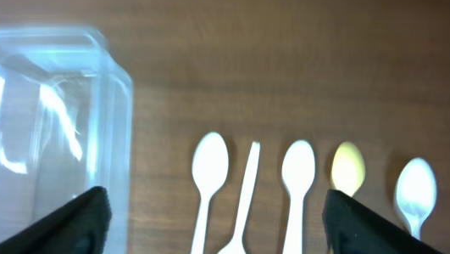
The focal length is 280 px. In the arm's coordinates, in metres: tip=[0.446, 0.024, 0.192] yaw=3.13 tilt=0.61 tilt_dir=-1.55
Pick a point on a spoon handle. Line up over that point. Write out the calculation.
Spoon handle: at (198, 240)
Where the gripper would land: (221, 167)
Offset right in the image ~ -0.024 m
Offset up in the image ~ -0.075 m
Image right, in the arm's axes = (cos(yaw), sin(yaw)) = (cos(3.13), sin(3.13)) = (-1.000, 0.012)
Image up, in the arm's axes = (-sin(yaw), cos(yaw)) = (-0.012, -1.000)
Move = offset right * image right + offset up * image up = -0.024 * (-1.000, 0.012) + (-0.075) * (-0.012, -1.000) = (0.025, 0.075) m
Target = tip + move = (0.446, 0.024) + (0.025, 0.075) = (0.471, 0.099) m
Distance to move = sqrt(0.025**2 + 0.075**2) = 0.079 m
Lined up already (within 0.02 m)? 0.079 >= 0.02, so no
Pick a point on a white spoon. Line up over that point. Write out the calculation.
White spoon: at (210, 161)
Where the gripper would land: (221, 167)
Offset right in the image ~ -0.012 m
Offset up in the image ~ 0.006 m
Image right, in the arm's axes = (cos(yaw), sin(yaw)) = (cos(3.13), sin(3.13)) = (-1.000, 0.012)
Image up, in the arm's axes = (-sin(yaw), cos(yaw)) = (-0.012, -1.000)
Move = offset right * image right + offset up * image up = -0.012 * (-1.000, 0.012) + 0.006 * (-0.012, -1.000) = (0.012, -0.006) m
Target = tip + move = (0.446, 0.024) + (0.012, -0.006) = (0.458, 0.018) m
Distance to move = sqrt(0.012**2 + (-0.006)**2) = 0.013 m
Lined up already (within 0.02 m)? 0.013 < 0.02, so yes
